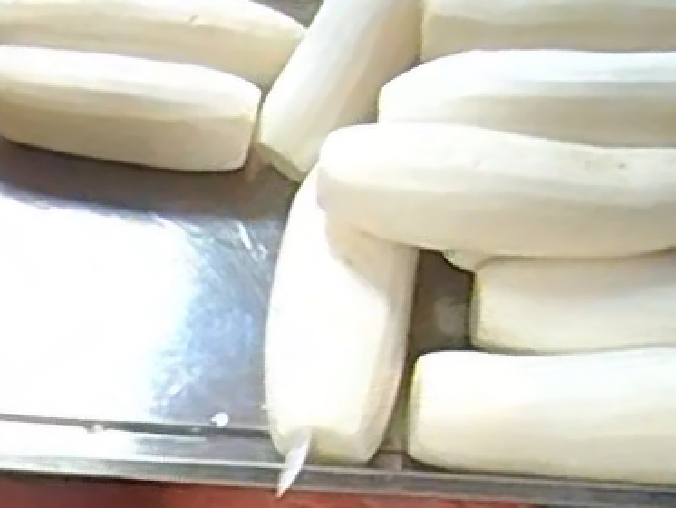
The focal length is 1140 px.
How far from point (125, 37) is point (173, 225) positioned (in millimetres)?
128

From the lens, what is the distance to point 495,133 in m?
0.641

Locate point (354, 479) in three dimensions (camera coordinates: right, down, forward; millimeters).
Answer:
(8, 111, 566)

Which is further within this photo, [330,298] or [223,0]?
[223,0]

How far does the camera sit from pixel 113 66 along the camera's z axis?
0.728 metres

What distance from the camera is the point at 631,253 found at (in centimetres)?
62.2

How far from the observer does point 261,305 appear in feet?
2.285

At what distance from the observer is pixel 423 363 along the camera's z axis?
59.9 cm

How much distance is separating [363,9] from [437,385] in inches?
11.56

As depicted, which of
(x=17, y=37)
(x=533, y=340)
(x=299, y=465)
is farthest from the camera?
(x=17, y=37)

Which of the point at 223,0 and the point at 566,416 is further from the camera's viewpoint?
the point at 223,0

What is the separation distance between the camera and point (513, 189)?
0.612 metres

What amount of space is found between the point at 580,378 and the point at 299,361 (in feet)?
0.482

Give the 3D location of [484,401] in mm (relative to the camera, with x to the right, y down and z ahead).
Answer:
(76, 76, 591)

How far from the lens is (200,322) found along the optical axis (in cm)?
69.8

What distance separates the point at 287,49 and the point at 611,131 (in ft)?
0.797

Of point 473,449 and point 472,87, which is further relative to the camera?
point 472,87

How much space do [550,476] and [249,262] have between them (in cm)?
23.7

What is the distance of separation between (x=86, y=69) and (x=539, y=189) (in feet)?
1.004

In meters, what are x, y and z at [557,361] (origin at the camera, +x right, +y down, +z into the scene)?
(0.115, 0.056, 0.603)

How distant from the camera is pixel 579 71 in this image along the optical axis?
2.172 feet

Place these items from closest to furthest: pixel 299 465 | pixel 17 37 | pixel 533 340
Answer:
1. pixel 299 465
2. pixel 533 340
3. pixel 17 37

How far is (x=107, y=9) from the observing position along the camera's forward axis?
746 millimetres
